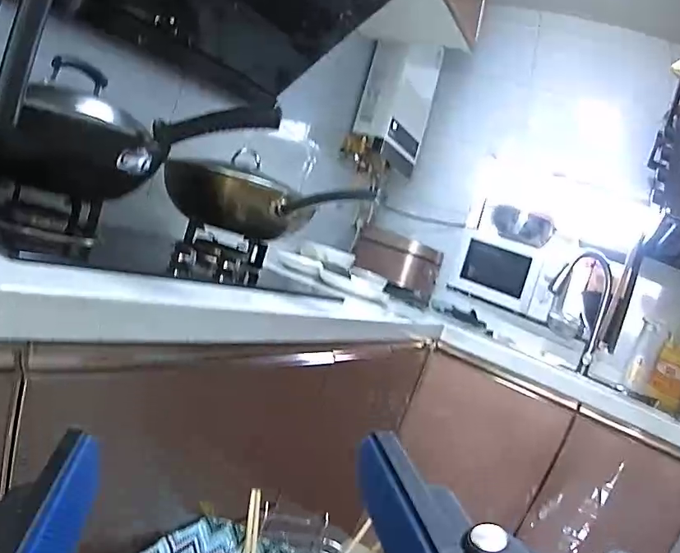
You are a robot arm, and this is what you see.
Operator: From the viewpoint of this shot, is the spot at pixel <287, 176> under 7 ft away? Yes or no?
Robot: Yes.
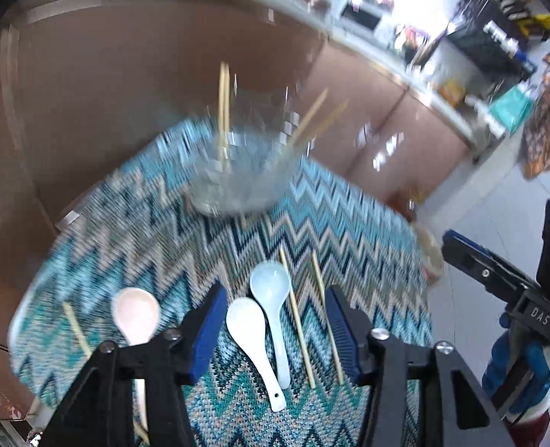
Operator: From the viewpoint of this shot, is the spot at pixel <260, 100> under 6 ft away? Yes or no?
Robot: Yes.
